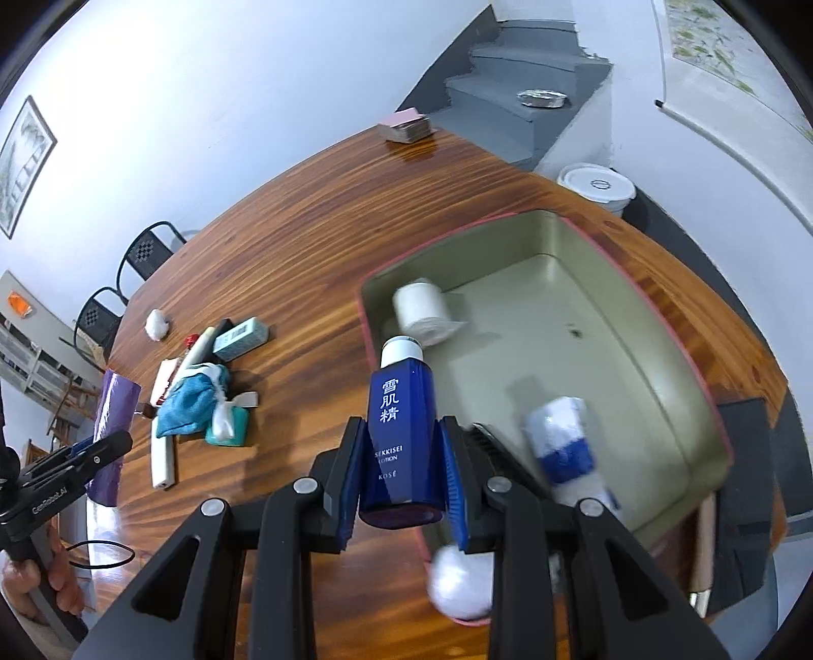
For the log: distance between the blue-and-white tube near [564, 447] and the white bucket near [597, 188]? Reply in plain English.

The blue-and-white tube near [564, 447] and the white bucket near [597, 188] sit about 1.166 meters from each other.

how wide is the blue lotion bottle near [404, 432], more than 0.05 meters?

No

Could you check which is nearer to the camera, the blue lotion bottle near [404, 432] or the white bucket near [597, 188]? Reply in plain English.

Of the blue lotion bottle near [404, 432] and the white bucket near [597, 188], nearest the camera position is the blue lotion bottle.

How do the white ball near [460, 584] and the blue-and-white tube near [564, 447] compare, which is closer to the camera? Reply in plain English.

Between the blue-and-white tube near [564, 447] and the white ball near [460, 584], the nearer to the camera turns out to be the white ball.

